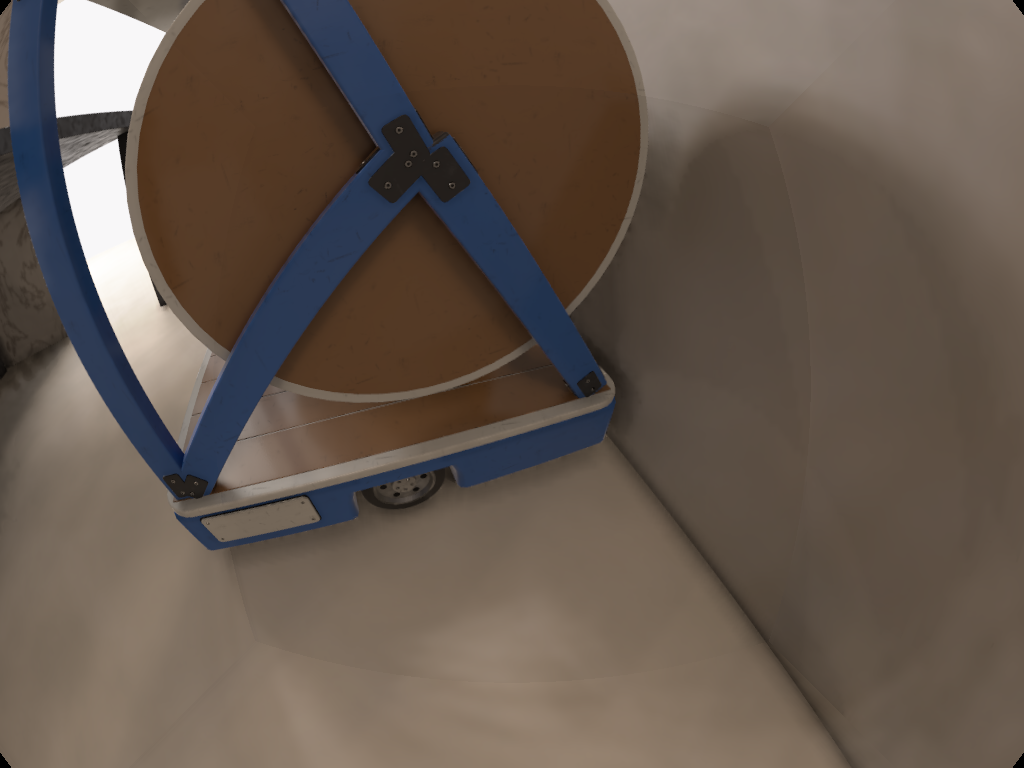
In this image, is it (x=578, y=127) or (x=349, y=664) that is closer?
(x=578, y=127)

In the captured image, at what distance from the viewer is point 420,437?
475 mm

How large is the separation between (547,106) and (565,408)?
1.274ft

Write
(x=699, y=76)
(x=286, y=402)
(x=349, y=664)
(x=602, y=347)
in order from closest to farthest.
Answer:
1. (x=699, y=76)
2. (x=349, y=664)
3. (x=286, y=402)
4. (x=602, y=347)

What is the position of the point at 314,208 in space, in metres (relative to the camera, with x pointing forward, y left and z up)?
(0.287, 0.179, 0.159)

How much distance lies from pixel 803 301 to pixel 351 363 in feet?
1.612

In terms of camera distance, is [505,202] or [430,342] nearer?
[505,202]

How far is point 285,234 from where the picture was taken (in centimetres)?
28.9

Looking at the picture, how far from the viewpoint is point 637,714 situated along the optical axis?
0.328 meters

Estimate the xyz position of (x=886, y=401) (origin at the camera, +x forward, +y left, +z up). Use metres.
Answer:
(0.228, -0.344, -0.016)

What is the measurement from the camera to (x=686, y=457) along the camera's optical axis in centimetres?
51.3

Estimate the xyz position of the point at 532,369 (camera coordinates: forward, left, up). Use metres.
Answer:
(0.600, -0.032, 0.023)

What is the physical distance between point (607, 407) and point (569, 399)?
0.228ft

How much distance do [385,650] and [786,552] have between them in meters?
0.522

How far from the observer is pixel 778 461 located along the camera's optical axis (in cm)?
36.2

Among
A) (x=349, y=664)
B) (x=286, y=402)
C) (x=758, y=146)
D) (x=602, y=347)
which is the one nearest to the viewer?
(x=758, y=146)

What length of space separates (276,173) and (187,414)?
1.486 feet

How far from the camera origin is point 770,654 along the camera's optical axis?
1.200 feet

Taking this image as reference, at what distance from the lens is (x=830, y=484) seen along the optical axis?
11.67 inches

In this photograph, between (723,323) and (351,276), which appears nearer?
(351,276)

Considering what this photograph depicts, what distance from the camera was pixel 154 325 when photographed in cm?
93.7

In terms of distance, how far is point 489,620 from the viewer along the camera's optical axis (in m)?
0.432

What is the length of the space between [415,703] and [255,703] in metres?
0.221
